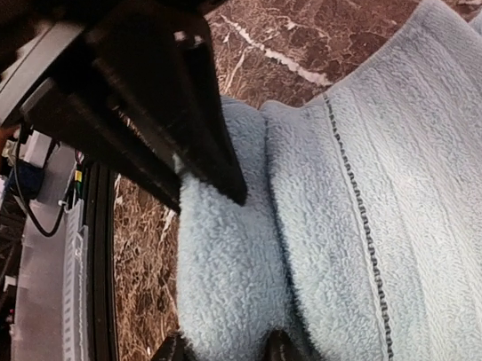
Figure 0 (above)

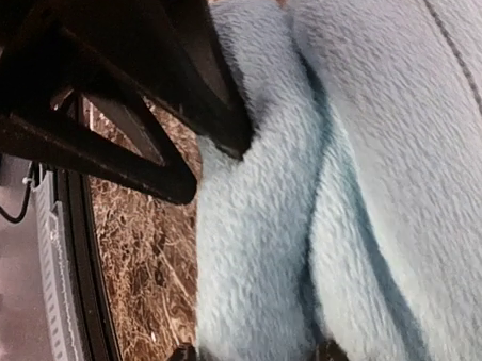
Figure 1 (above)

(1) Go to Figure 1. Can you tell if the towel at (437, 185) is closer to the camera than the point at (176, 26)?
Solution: yes
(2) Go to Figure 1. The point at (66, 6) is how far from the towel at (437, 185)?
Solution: Roughly 10.0 centimeters.
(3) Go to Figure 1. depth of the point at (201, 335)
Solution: It's about 9.4 centimeters away.
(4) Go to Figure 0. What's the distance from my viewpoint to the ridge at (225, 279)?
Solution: 8.5 centimeters from the camera.
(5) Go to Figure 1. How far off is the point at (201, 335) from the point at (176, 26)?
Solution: My estimate is 9.7 centimeters.
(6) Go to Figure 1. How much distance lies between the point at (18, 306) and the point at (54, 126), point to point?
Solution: roughly 40.4 centimeters
